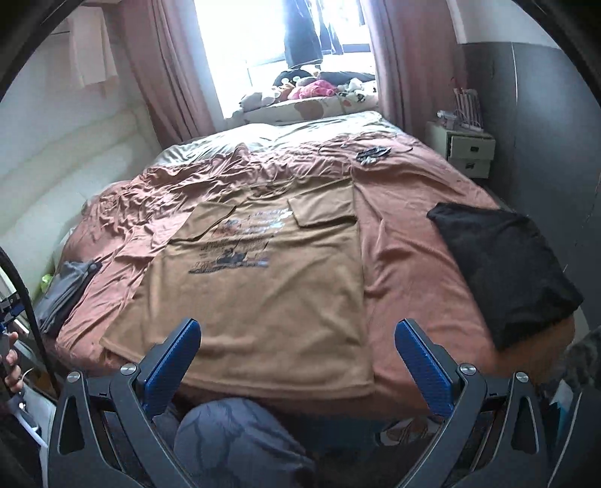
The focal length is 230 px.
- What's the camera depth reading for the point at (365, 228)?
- Approximately 516 mm
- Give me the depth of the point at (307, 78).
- Approximately 1746 mm
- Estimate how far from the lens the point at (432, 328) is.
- Approximately 310 mm
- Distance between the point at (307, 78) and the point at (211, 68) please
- Approximately 874 mm
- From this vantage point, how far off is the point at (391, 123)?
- Approximately 1495 mm
